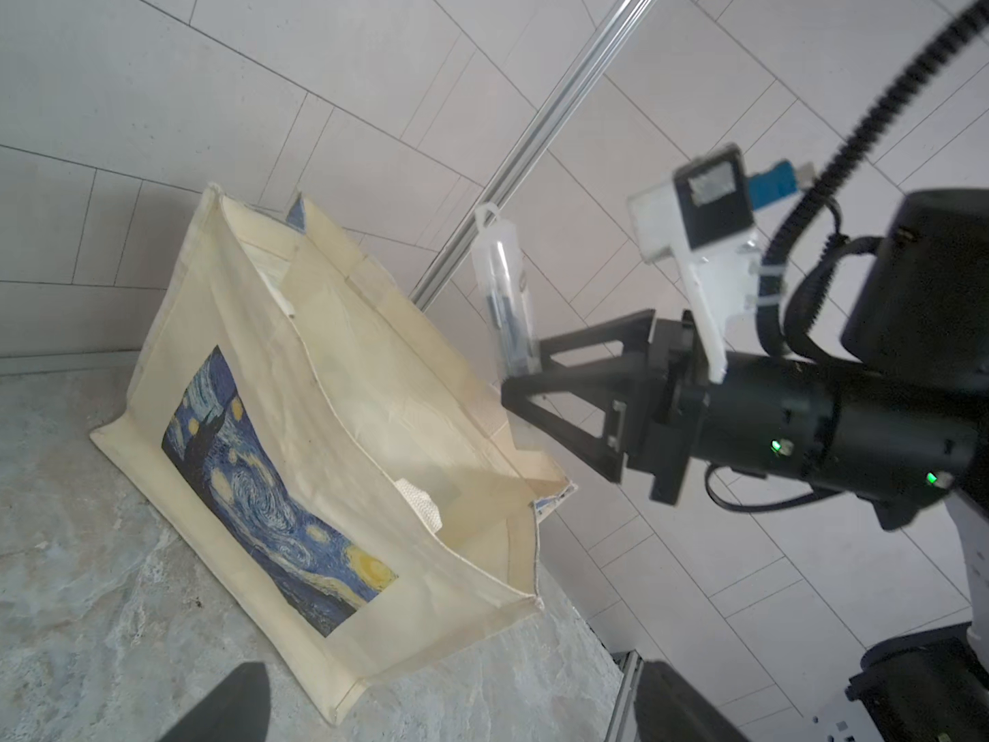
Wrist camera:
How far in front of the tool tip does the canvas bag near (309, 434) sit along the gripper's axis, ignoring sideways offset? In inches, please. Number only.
7.9

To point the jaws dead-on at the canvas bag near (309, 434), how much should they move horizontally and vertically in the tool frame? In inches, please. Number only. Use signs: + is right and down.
(-3.8, 2.2)

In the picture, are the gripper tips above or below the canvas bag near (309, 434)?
below

